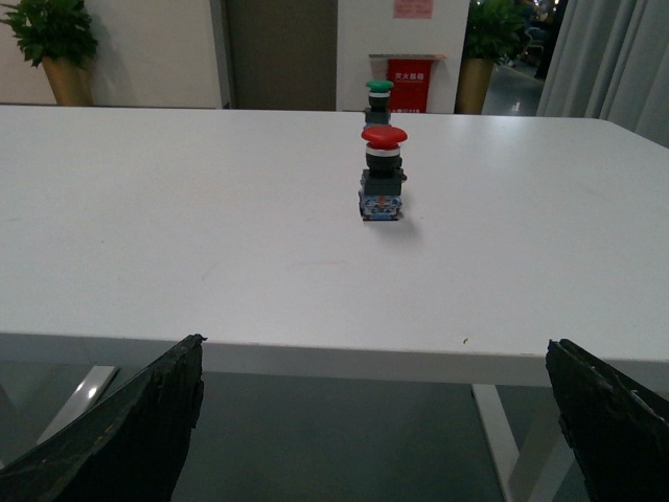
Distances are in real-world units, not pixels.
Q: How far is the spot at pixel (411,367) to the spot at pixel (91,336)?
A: 19.3 centimeters
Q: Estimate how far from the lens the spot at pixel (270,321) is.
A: 26.1 centimeters
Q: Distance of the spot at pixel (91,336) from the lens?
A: 25.0 centimeters
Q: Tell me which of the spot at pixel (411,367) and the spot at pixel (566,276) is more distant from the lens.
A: The spot at pixel (566,276)
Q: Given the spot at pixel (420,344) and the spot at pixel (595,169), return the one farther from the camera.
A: The spot at pixel (595,169)
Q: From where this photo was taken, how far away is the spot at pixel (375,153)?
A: 34.5 centimeters
